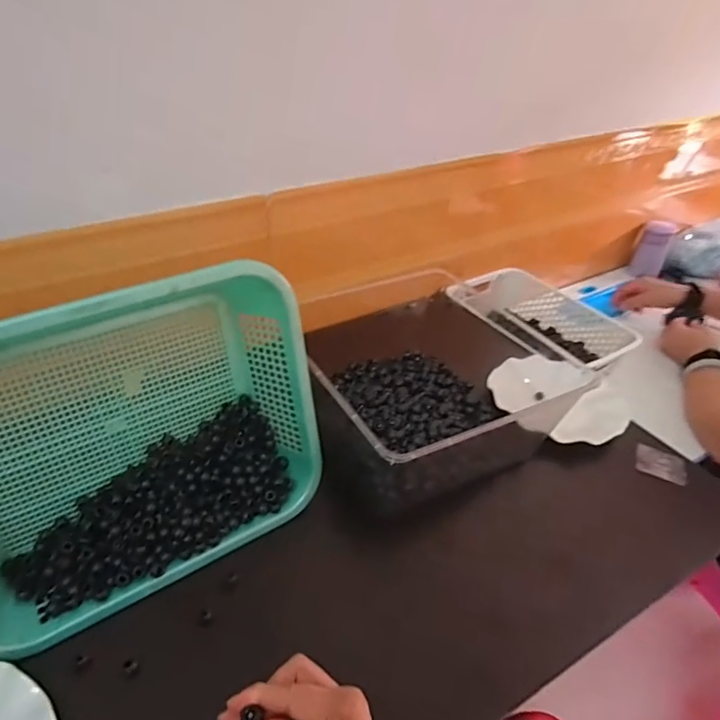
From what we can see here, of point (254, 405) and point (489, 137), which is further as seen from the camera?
point (489, 137)

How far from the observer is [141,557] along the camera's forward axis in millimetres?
466

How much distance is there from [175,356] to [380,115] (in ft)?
1.67

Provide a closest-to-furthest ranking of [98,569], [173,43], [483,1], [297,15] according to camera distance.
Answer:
[98,569]
[173,43]
[297,15]
[483,1]

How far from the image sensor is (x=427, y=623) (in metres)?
0.53

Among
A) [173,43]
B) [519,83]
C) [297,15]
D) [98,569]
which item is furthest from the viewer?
[519,83]

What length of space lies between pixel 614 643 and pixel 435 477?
92.6 centimetres

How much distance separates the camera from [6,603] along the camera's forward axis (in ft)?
1.38

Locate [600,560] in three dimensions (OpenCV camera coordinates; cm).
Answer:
(27.1, 23.7, 59.9)

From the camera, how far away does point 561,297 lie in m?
1.07

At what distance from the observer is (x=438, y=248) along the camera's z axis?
99.9 centimetres

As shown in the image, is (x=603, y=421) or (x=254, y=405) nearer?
(x=254, y=405)

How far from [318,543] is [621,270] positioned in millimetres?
1130

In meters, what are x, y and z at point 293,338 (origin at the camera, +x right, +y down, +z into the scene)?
(-0.074, -0.019, 0.511)

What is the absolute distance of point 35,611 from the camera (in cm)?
42.1

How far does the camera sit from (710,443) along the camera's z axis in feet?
2.99

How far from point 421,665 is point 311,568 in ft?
0.50

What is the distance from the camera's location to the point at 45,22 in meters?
0.48

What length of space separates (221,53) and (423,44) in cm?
30.5

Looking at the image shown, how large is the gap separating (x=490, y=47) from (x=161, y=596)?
2.922ft

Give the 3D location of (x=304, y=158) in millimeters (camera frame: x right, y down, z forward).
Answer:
(-91, -296, 763)

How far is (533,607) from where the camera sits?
1.741 ft

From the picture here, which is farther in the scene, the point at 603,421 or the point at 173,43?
the point at 603,421
